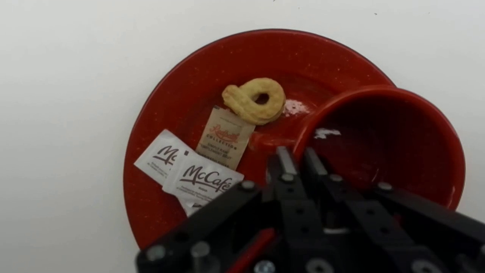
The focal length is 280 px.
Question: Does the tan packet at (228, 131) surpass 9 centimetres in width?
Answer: No

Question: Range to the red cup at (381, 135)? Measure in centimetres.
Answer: 20.9

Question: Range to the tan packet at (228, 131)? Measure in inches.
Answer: 9.8

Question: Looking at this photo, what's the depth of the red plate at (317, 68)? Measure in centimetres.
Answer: 23.9

